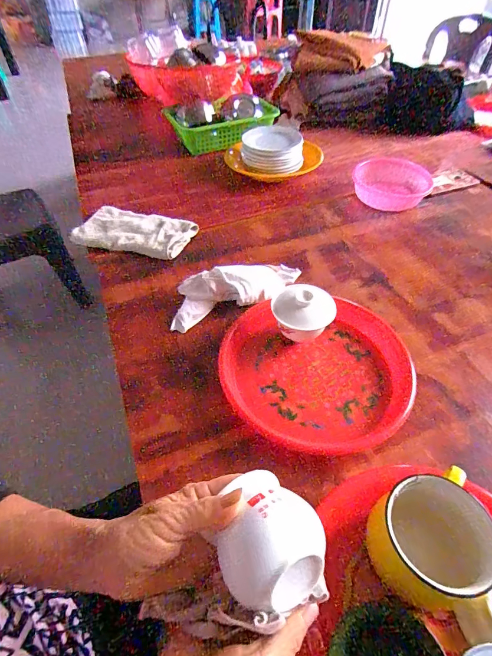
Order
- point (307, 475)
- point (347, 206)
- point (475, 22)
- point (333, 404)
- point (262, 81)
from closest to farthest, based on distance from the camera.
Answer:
point (307, 475) → point (333, 404) → point (347, 206) → point (262, 81) → point (475, 22)

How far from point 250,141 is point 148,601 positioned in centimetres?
92.8

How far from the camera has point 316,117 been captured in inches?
44.34

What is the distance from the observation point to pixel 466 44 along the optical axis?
6.099ft

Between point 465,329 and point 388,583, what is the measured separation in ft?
1.249

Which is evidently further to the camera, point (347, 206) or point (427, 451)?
point (347, 206)

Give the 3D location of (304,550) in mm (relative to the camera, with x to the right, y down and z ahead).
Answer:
(36, 139, 218)

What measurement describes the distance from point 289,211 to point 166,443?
1.847 ft

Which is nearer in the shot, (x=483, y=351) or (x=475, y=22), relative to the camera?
(x=483, y=351)

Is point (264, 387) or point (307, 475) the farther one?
point (264, 387)

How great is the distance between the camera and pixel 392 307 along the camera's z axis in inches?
22.81

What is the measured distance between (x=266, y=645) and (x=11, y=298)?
3.931 ft

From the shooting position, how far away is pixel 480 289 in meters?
0.603

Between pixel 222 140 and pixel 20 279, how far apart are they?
2.388 feet

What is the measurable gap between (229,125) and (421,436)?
88.3 centimetres

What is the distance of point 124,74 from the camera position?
1.236 meters

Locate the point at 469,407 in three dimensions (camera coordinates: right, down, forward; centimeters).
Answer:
(29.1, 10.3, 45.4)

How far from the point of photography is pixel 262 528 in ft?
0.729

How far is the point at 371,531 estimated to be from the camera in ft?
1.149

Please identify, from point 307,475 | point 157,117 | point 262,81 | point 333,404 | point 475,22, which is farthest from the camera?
point 475,22

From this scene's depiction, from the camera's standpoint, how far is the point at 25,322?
3.929ft

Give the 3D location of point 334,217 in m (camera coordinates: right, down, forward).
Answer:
(0.196, -0.243, 0.772)

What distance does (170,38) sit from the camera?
4.168 feet
